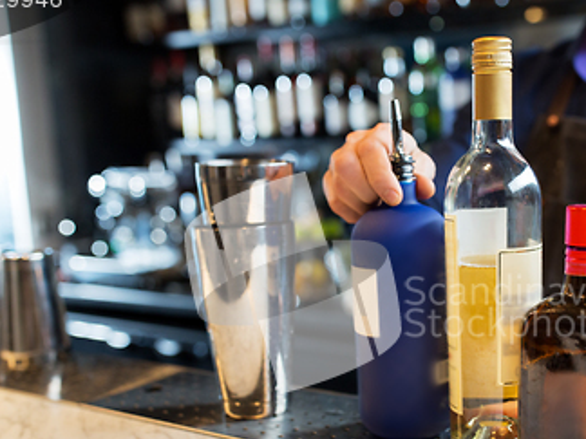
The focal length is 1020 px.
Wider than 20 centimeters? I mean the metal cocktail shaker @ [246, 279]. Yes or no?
No

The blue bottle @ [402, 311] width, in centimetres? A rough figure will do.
7 centimeters

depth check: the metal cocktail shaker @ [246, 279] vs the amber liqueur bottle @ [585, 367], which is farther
The metal cocktail shaker

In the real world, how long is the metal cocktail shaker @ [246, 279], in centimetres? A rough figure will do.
23 centimeters

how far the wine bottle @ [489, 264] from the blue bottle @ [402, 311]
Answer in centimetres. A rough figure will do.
9 centimeters

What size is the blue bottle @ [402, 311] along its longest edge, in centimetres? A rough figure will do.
27 centimeters

